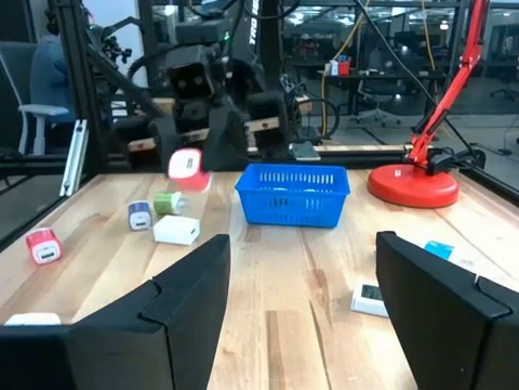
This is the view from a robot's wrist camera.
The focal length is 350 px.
> hmm, the pink charger at (188, 177)... left of my hand or right?
left
> Estimate the distance from the fingertips to the white charger at (176, 229).
36.1 cm
